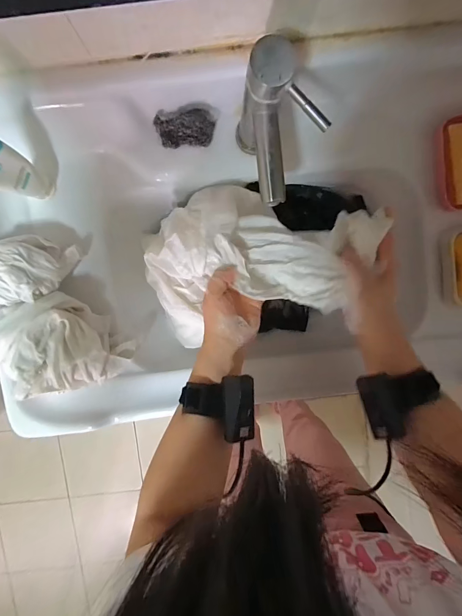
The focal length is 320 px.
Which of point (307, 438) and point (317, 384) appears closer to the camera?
point (317, 384)

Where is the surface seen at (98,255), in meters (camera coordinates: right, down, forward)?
(-0.200, -0.079, 0.488)

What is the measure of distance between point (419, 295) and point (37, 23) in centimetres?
60.7

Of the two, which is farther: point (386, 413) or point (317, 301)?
point (317, 301)

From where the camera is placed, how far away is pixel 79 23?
1.084 feet

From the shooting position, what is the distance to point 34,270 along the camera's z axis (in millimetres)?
419

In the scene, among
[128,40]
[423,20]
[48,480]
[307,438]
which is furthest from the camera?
[48,480]

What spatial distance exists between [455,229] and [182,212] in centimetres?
41.6

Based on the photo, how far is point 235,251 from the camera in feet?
1.337

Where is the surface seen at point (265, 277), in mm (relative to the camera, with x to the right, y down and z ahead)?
(47, -41, 435)

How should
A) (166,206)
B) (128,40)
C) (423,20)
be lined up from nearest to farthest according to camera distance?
(128,40) → (423,20) → (166,206)

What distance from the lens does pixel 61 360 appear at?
42.1cm

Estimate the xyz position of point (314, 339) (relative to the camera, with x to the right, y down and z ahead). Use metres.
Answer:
(0.146, 0.055, 0.563)

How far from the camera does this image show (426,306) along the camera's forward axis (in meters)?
0.511

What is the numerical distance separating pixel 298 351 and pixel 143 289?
0.288m

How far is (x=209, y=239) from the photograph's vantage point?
41.2cm

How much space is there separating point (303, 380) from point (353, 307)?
207 mm

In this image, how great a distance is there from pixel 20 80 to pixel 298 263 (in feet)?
1.290

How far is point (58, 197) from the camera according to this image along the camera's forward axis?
47.7cm

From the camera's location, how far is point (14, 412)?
46.0cm

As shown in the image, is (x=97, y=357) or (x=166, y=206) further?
(x=166, y=206)

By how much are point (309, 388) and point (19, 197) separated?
54.2cm

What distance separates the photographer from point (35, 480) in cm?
125.8
